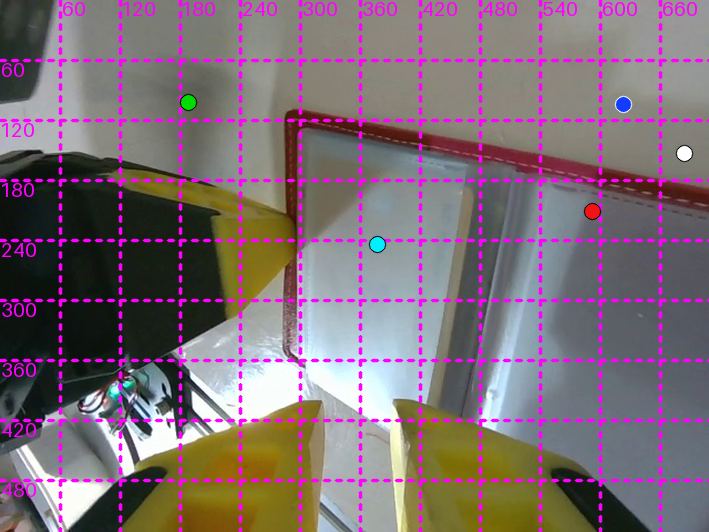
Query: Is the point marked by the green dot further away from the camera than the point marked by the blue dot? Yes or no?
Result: yes
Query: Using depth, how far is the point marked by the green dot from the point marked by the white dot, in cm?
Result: 18
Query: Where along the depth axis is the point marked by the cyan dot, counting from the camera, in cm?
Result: 14
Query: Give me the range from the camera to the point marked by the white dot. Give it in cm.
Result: 8
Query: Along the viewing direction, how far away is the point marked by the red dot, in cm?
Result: 10
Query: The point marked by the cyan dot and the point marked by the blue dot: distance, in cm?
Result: 7
